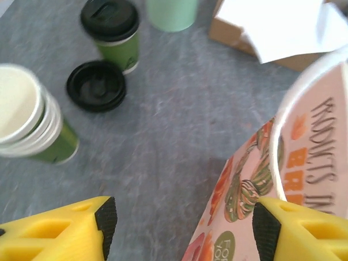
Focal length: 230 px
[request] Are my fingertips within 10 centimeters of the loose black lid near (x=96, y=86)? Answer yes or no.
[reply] No.
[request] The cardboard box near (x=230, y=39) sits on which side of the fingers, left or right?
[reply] right
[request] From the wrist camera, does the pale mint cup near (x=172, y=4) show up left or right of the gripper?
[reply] left
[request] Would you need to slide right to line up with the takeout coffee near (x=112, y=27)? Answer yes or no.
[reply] No.
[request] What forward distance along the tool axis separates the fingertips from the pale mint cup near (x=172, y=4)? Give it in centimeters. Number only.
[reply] 40.3
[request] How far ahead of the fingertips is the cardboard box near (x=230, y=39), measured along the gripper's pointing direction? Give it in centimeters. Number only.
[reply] 41.3
